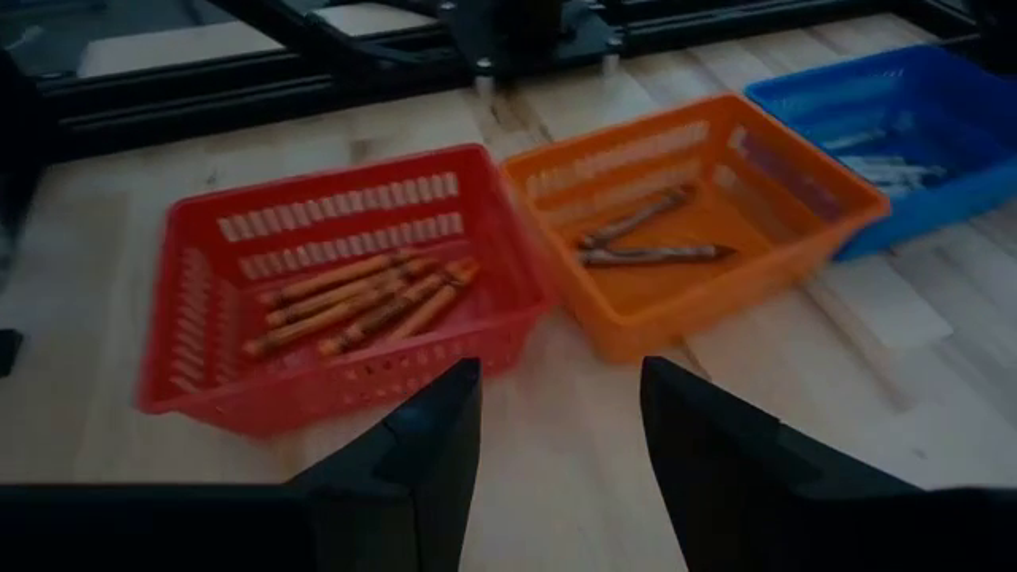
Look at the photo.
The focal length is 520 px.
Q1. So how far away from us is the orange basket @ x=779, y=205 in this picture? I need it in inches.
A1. 11.0

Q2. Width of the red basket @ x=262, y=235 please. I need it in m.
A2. 0.149

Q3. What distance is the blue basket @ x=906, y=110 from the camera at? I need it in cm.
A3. 35.0

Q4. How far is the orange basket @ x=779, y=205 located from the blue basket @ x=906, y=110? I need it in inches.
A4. 6.4

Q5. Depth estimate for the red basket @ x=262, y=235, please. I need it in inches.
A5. 10.1

